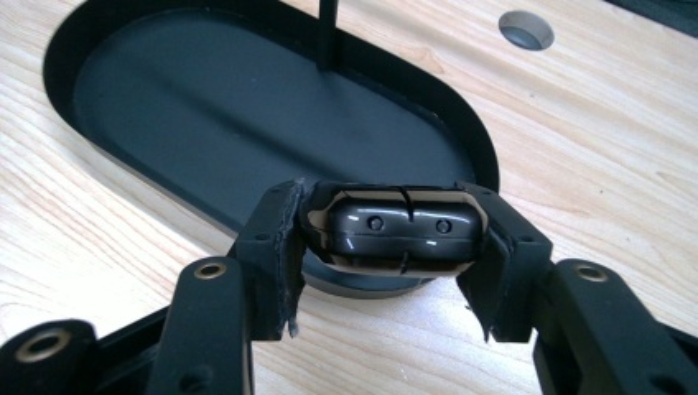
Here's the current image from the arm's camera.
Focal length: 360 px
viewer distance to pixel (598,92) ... 28.9 centimeters.
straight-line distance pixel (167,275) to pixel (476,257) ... 18.0 centimeters.
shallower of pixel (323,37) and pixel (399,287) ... Pixel (399,287).
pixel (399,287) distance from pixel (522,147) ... 14.6 centimeters.
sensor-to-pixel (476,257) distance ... 8.1 centimeters.
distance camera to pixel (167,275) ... 20.0 centimeters.
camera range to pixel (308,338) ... 19.3 centimeters.
